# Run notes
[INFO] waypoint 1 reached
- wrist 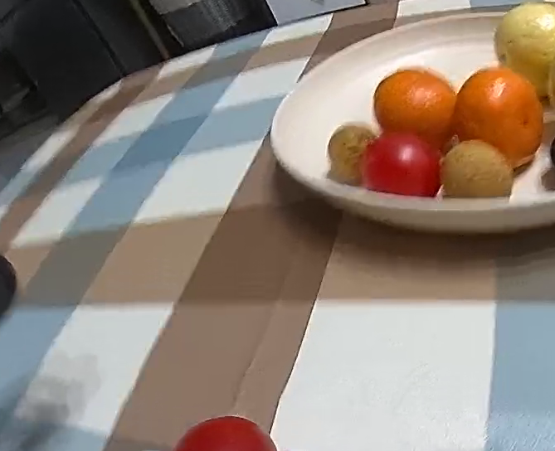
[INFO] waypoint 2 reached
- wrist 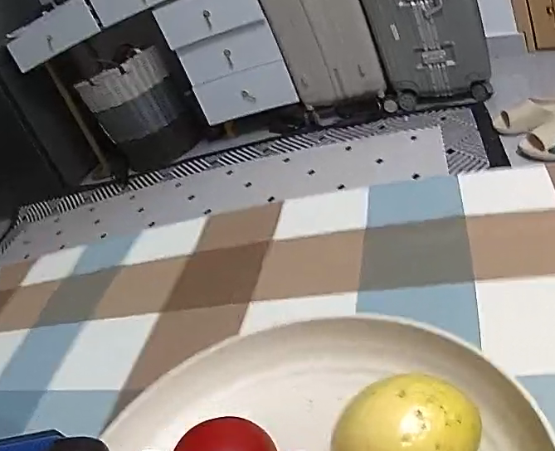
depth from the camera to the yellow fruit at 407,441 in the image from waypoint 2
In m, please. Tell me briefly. Approximately 0.140 m.
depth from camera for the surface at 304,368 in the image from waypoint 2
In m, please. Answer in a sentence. I'd estimate 0.223 m.
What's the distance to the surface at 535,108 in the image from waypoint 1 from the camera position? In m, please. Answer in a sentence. It's about 0.180 m away.
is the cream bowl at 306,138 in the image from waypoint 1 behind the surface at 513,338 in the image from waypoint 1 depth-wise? yes
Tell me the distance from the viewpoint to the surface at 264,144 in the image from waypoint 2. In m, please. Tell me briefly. Estimated at 1.725 m.
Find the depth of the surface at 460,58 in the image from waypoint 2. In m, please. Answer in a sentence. The surface at 460,58 in the image from waypoint 2 sits about 1.456 m away.
